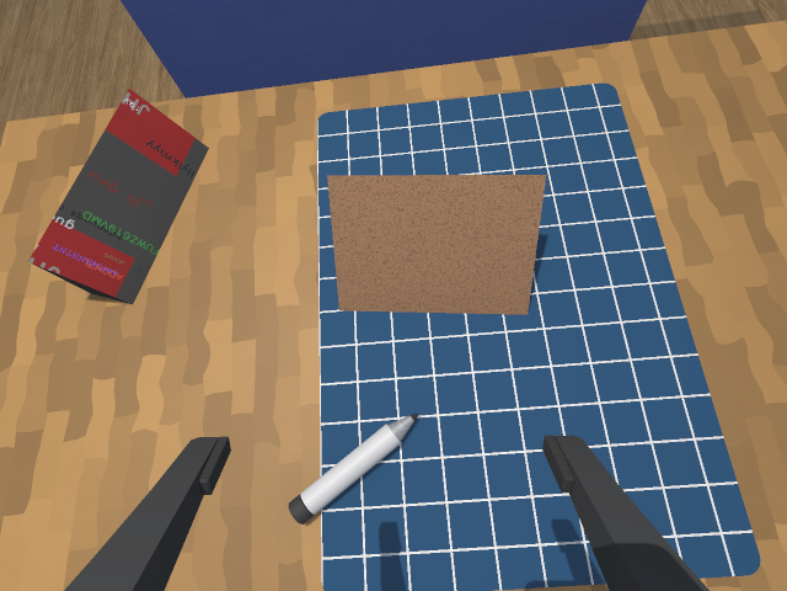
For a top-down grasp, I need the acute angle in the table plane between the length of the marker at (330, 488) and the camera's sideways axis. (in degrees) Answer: 38
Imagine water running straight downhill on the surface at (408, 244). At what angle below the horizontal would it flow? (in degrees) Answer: 48
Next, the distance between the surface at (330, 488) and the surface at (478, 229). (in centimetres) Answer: 18.1
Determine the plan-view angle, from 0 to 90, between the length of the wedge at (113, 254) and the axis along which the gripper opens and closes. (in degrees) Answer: 74
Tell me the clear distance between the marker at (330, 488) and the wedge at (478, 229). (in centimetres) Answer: 6.9
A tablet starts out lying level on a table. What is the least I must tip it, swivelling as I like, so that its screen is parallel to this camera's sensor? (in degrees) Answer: 21
